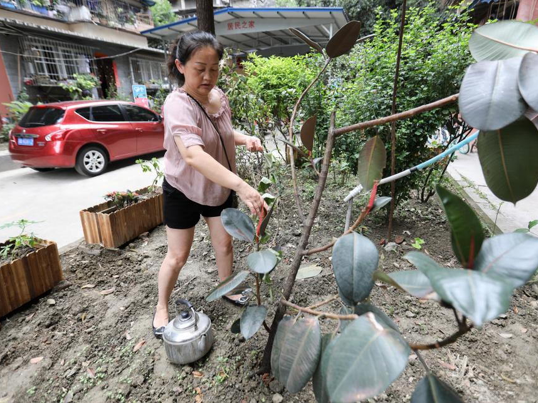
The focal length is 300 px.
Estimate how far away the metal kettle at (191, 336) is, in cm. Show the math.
Opposite edges: (183, 298), (183, 365)
Real size ~ 31.4 cm
Apparent size = 365 - 298 = 67 px
Distance from the camera = focal length * real size / apparent size = 300 * 31.4 / 67 = 140.6 cm
